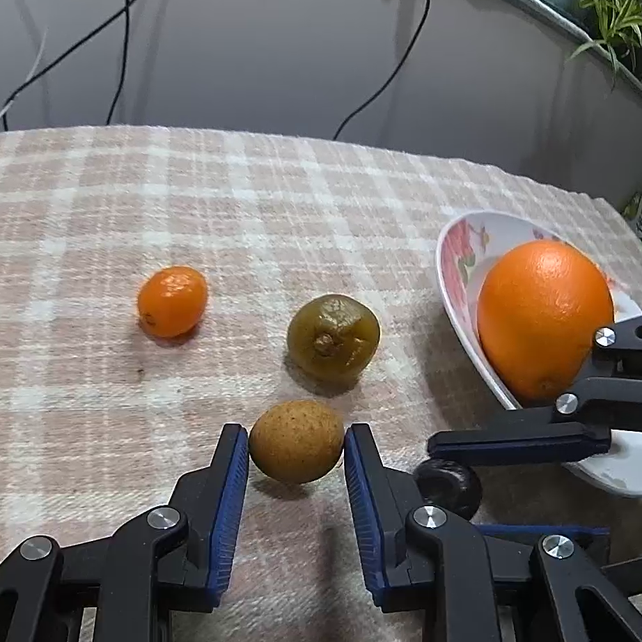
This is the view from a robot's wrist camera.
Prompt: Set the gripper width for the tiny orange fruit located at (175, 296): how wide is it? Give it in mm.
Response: It's about 25 millimeters across.

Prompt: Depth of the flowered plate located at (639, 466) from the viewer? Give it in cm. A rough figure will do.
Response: Looks like 14 centimeters.

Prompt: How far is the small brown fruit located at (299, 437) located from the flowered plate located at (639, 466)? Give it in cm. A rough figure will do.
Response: Around 16 centimeters, point to point.

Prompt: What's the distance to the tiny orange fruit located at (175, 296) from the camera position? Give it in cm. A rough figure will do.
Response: 15 centimeters or so.

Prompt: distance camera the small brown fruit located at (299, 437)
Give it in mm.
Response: Roughly 115 millimeters from the viewpoint.

